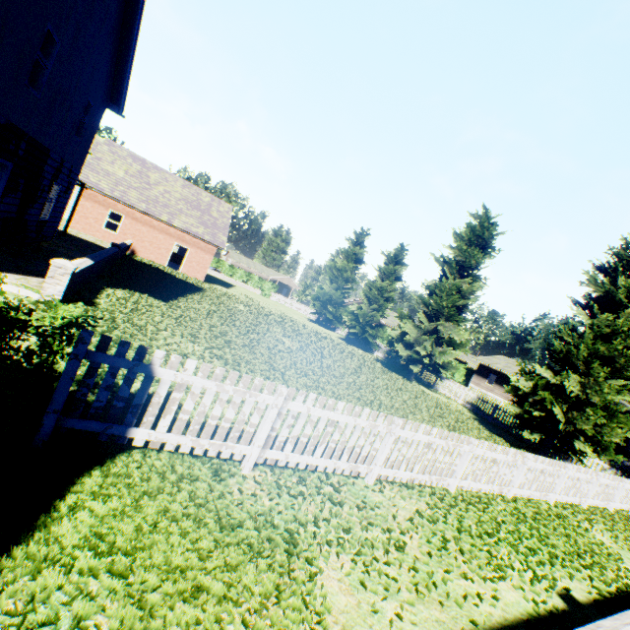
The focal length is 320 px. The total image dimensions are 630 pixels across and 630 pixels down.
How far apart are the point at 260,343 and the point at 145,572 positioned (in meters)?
10.8

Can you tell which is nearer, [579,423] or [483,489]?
[483,489]

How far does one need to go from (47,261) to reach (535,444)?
2528cm

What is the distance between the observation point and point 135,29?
1218 cm

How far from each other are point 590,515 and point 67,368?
14.2 m

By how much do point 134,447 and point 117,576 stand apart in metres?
1.70

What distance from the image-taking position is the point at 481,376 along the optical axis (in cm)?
4419

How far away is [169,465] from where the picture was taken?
398 centimetres

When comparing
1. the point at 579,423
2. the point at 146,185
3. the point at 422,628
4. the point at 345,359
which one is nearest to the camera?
the point at 422,628

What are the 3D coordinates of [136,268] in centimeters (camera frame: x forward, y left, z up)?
(1772, 1005, 263)

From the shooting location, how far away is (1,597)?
2088 mm

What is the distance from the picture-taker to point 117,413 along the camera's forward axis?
372 centimetres

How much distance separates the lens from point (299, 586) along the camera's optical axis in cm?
313

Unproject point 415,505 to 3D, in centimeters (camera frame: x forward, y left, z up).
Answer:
(572, -183, -346)

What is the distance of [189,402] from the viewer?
4.05m

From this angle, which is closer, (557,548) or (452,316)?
(557,548)

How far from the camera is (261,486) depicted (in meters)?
4.39

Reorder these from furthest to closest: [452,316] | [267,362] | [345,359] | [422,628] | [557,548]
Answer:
[452,316] > [345,359] > [267,362] > [557,548] > [422,628]

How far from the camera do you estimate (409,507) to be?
5.55 meters

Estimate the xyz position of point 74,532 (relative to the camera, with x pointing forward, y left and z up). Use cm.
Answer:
(269, 206, -186)

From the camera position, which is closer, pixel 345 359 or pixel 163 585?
pixel 163 585

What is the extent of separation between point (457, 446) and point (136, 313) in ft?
30.0

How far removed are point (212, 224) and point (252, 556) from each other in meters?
28.6
